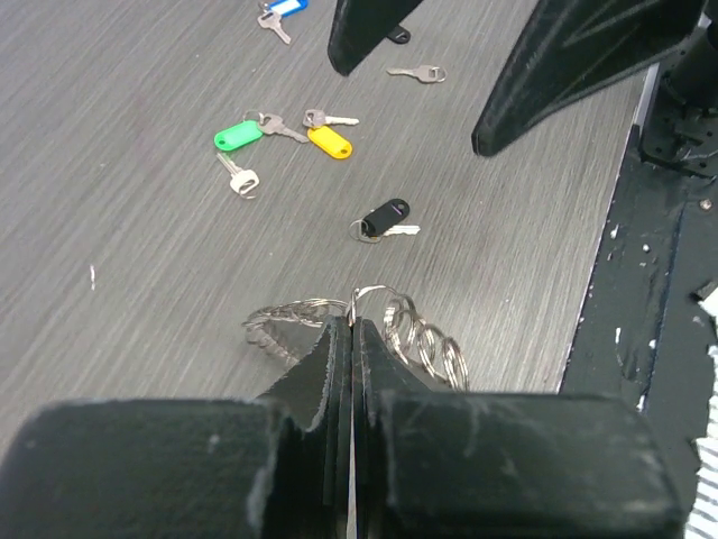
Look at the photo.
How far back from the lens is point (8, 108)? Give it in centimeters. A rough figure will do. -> Close to 42 cm.
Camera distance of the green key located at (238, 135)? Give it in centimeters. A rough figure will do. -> 41 cm.
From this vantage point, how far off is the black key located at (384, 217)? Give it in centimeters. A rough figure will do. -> About 38 cm.
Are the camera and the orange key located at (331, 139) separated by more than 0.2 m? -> yes
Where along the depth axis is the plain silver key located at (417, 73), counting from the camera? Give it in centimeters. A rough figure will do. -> Close to 45 cm.
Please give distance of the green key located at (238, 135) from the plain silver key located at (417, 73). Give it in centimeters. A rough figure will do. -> The distance is about 19 cm.
